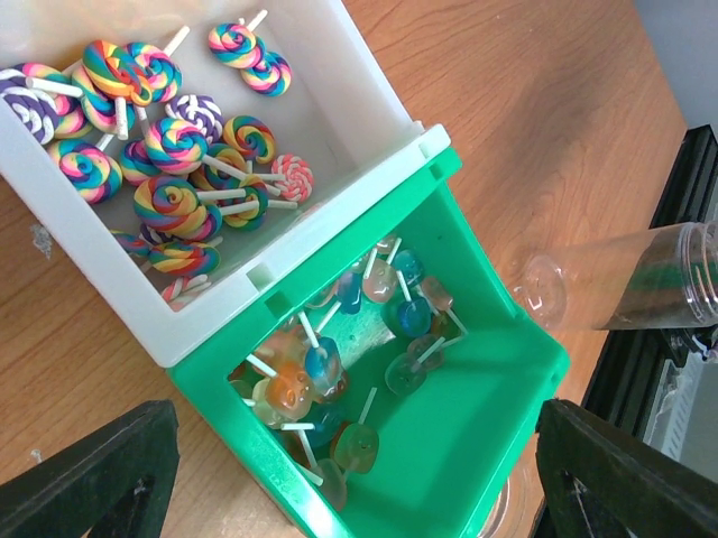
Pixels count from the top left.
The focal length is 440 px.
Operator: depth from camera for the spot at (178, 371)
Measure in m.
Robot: 0.113
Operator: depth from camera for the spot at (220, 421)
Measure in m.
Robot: 0.117
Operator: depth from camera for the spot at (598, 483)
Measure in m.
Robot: 0.071
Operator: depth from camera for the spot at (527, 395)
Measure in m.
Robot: 0.197
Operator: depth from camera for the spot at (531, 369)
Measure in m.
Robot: 0.210
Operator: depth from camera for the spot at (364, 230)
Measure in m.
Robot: 0.154
